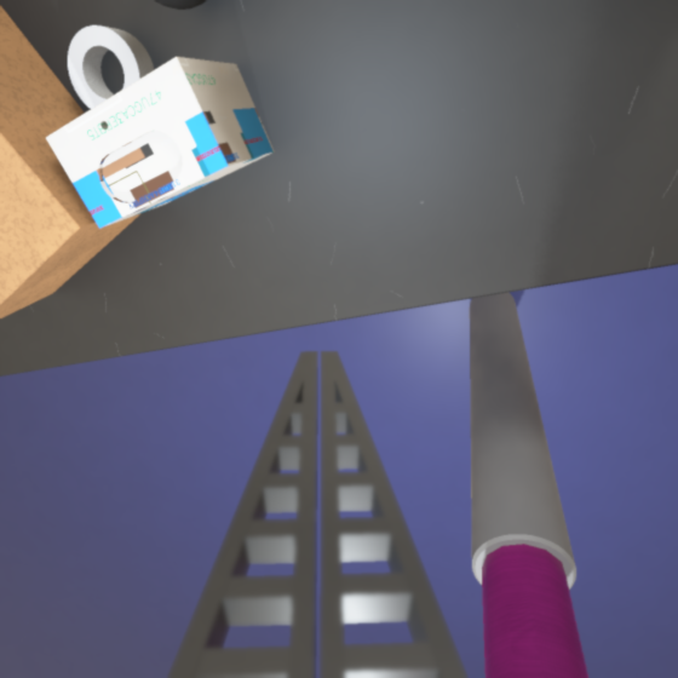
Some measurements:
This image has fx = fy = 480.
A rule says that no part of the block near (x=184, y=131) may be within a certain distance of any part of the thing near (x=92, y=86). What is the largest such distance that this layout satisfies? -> ~0.4 cm.
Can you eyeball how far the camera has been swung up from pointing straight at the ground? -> ~30 deg.
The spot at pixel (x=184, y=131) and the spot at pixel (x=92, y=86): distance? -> ~12.2 cm.
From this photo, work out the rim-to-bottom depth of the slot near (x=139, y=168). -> ~0.4 cm.
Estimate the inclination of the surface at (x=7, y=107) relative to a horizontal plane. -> ~90 deg.
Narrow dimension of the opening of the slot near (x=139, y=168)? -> ~3.0 cm.
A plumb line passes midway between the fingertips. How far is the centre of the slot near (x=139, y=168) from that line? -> ~15.7 cm.
